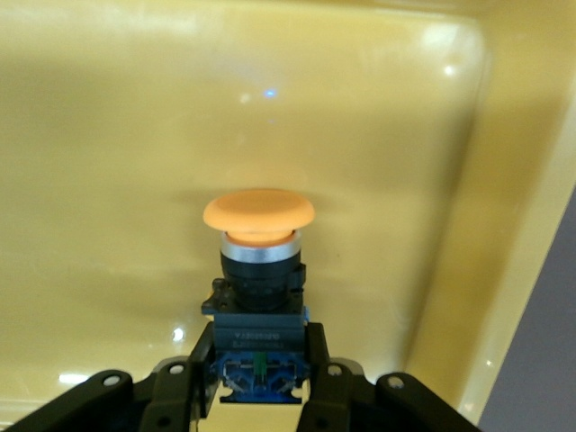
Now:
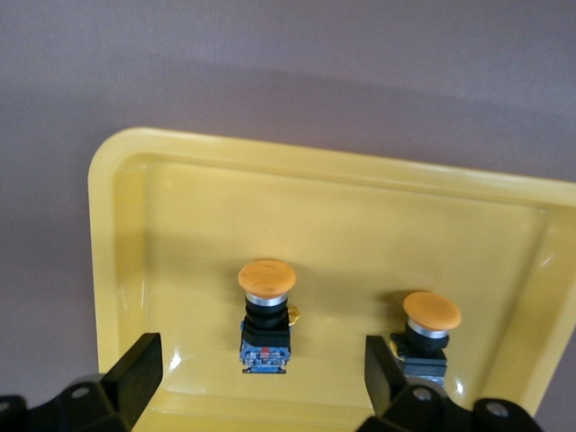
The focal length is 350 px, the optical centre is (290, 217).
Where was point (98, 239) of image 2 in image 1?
out of view
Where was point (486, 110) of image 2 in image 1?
out of view
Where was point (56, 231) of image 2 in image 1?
out of view
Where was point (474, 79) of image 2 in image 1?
out of view
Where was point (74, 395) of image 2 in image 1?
on the gripper
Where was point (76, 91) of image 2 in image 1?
out of view
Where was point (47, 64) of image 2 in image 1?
out of view
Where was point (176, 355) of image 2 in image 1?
out of view
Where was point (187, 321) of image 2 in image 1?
out of view
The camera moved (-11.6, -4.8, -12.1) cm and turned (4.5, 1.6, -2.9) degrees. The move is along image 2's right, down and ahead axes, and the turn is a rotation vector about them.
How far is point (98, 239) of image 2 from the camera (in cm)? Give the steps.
Same point in image 1: out of view, so can't triangulate
Estimated depth ~ 21.6 cm
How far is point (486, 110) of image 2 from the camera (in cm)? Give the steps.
Same point in image 1: out of view, so can't triangulate
Estimated depth ~ 22.4 cm
